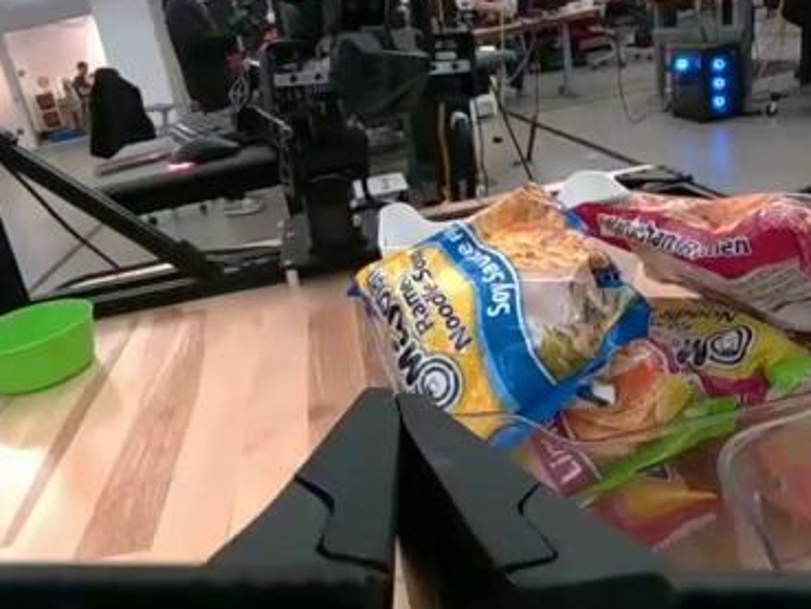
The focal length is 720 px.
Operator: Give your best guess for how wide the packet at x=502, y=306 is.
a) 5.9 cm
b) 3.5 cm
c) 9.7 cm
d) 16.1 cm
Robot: c
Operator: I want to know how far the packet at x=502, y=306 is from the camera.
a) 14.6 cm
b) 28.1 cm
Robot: b
